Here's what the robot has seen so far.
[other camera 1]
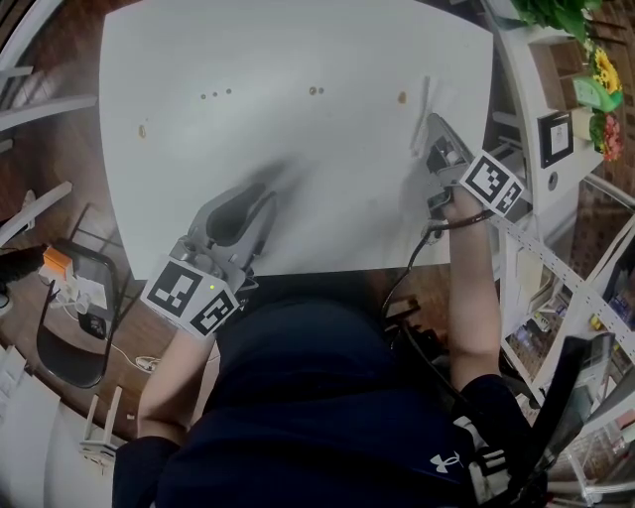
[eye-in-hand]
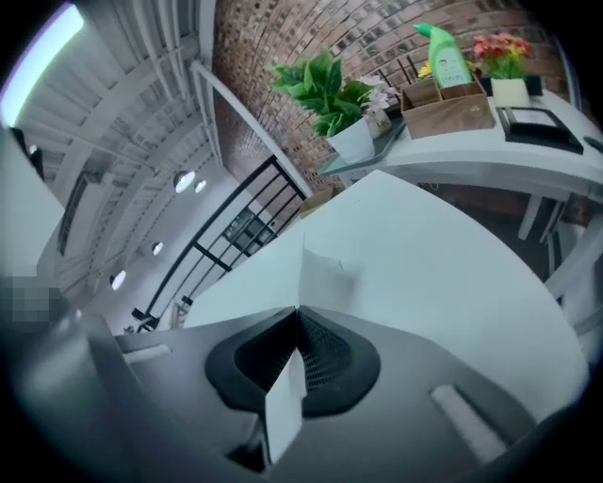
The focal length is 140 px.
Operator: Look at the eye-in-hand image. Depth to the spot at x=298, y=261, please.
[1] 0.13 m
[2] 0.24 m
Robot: 2
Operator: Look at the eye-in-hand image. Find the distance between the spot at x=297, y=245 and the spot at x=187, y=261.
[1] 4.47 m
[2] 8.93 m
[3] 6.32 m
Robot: 3
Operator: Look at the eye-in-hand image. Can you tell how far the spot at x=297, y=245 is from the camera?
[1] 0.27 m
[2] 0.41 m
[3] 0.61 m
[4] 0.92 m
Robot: 1
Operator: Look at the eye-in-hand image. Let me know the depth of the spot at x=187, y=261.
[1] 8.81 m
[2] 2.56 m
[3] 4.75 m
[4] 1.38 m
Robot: 3
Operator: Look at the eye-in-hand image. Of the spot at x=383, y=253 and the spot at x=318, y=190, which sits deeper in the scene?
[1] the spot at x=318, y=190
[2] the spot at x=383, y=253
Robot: 1
